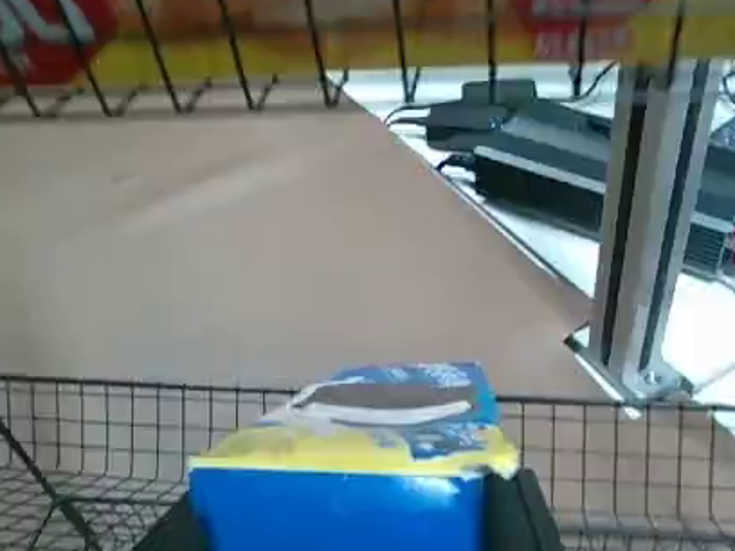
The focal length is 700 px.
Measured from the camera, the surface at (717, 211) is 55 centimetres away.
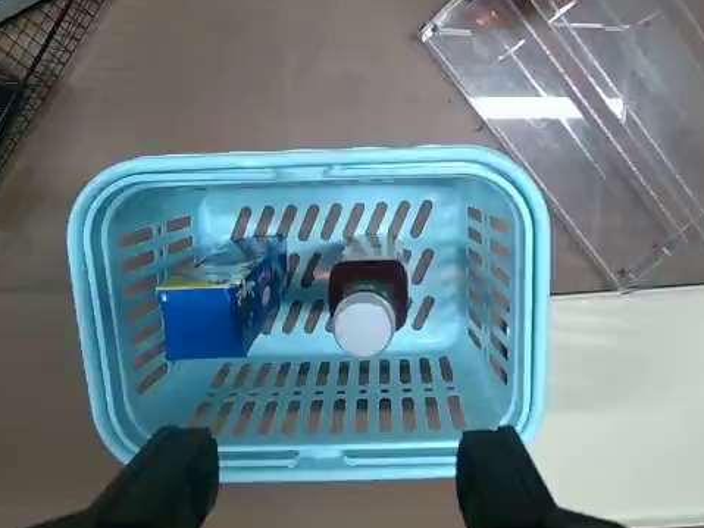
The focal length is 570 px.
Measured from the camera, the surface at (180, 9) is 52 centimetres away.
